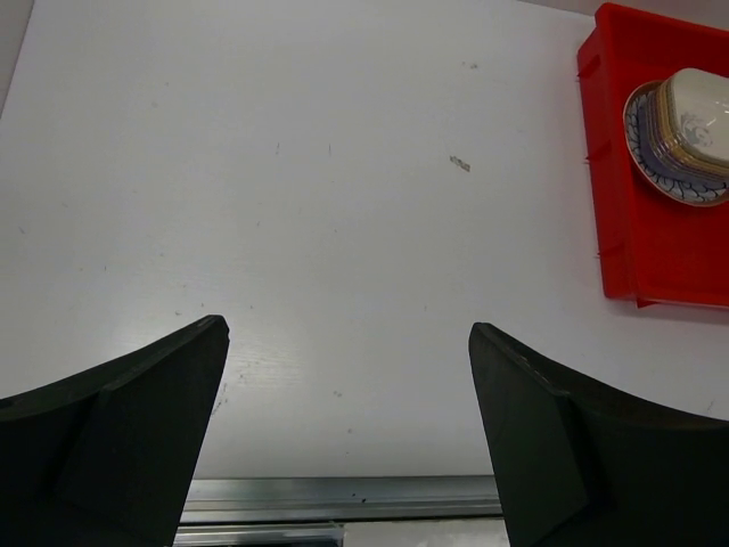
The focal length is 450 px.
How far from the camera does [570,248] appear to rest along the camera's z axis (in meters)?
0.591

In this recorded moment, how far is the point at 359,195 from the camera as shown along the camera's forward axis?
551mm

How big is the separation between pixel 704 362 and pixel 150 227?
2.333ft

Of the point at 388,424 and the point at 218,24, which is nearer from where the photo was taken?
the point at 388,424

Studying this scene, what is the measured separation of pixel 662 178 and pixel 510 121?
22.1 cm

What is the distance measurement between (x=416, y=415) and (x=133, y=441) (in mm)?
431

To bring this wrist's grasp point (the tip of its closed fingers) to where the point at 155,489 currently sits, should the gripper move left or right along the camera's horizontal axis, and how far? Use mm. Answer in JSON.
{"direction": "left", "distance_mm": 42}

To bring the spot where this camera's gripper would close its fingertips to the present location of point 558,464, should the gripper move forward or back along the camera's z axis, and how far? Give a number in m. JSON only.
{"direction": "back", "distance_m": 0.068}

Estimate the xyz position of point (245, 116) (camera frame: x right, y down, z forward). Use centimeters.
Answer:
(-14.7, -19.8, 55.0)

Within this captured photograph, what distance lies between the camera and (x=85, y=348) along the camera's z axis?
0.444 metres

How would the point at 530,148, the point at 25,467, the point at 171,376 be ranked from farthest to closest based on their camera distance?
the point at 530,148 → the point at 171,376 → the point at 25,467

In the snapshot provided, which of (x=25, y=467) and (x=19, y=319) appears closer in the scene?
(x=25, y=467)

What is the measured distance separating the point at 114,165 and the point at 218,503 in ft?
1.243

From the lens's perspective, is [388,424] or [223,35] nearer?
[388,424]

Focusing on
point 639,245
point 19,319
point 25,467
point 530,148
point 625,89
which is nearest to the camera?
point 25,467

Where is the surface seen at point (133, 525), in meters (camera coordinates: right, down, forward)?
(-0.048, 0.052, 0.092)

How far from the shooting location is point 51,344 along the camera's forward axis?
439 millimetres

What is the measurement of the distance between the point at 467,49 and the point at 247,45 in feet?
1.029

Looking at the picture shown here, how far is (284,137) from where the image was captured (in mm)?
552

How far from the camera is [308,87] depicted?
1.901ft

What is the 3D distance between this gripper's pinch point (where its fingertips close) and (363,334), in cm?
35.8

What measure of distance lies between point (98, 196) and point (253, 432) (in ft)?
1.006

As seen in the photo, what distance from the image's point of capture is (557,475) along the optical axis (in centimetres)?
8.2

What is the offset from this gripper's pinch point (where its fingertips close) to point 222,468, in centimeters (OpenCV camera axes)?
(-13.5, 17.3, 29.1)

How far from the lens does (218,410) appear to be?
1.489 feet

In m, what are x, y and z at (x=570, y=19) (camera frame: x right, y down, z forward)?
(0.331, -0.415, 0.713)

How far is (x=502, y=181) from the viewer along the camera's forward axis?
1.968 ft
